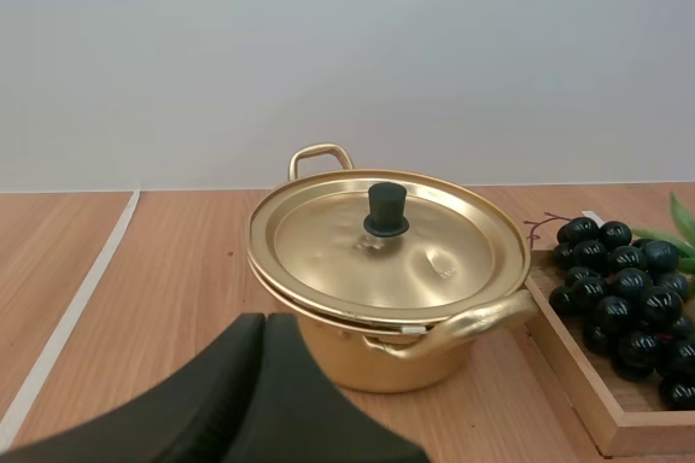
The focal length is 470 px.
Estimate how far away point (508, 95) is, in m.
0.46
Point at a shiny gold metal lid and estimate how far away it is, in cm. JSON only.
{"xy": [460, 257], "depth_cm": 26.9}
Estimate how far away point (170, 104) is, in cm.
44.3
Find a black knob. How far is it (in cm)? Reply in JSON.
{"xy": [385, 223], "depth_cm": 27.7}
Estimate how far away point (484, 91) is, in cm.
45.3
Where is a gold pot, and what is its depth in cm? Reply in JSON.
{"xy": [398, 269], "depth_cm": 25.7}
